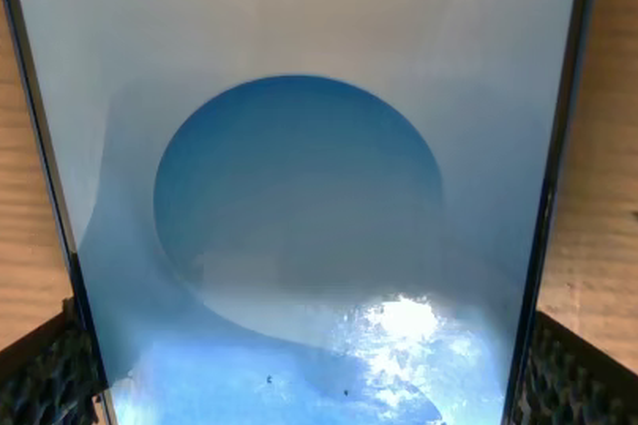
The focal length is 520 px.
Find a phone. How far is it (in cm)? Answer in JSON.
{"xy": [299, 33], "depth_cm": 7.0}
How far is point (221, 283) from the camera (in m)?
0.085
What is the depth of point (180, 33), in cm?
7.1
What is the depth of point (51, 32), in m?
0.072
